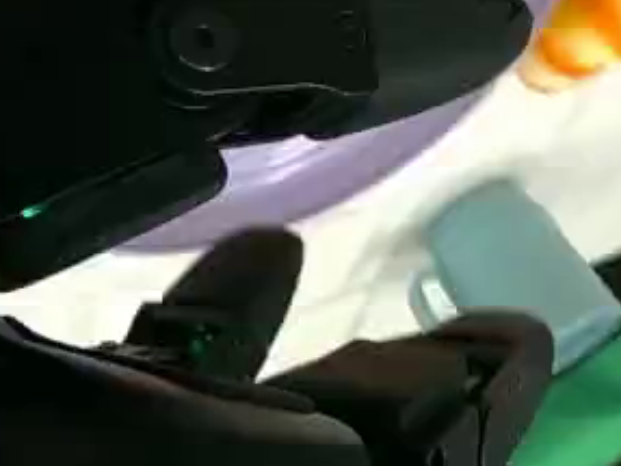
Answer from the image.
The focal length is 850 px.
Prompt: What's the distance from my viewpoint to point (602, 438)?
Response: 99.5 cm

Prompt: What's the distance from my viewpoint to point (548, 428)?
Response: 94.4 cm

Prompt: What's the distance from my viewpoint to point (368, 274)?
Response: 48.7 cm

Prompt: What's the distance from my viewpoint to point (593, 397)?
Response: 98.2 cm

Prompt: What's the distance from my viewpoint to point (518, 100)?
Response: 40.7 cm

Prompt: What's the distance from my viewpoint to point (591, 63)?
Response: 34.2 cm

